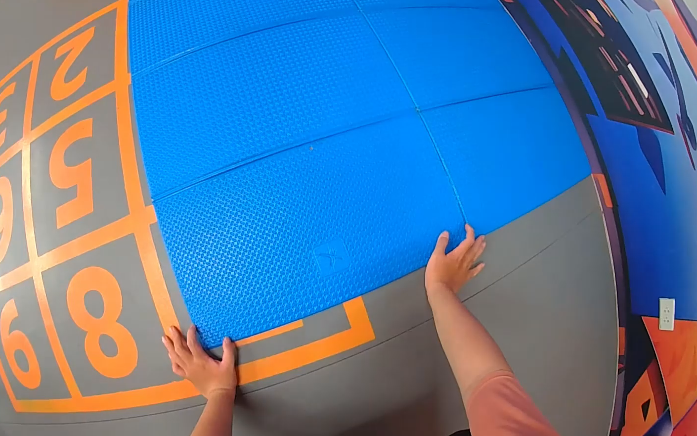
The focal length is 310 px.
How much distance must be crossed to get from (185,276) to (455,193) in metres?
0.602

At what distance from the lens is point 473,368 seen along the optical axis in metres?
0.357

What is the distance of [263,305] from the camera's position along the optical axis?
1.813ft

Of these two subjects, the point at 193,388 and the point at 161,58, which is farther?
the point at 161,58

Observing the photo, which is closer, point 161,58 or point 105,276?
point 105,276

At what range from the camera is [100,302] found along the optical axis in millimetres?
479

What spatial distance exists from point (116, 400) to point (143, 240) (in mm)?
385

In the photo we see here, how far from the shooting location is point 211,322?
1.731 feet

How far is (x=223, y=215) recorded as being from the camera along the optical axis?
0.560 meters

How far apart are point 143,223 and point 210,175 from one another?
18.1 centimetres

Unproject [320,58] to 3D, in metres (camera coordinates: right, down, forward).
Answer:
(-0.059, -0.381, 0.653)

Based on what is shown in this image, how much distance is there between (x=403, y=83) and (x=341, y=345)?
608mm

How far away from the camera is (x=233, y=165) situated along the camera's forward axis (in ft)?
1.883

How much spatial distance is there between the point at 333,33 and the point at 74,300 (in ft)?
2.996

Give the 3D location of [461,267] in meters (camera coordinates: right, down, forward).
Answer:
(0.244, 0.103, 0.614)

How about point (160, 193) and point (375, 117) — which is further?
point (375, 117)

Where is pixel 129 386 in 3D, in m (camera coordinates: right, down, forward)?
(-0.523, 0.416, 0.514)

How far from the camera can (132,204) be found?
0.526m

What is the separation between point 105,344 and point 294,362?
1.436ft

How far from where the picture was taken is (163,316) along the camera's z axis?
50.6cm

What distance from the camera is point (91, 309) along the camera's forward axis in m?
0.471
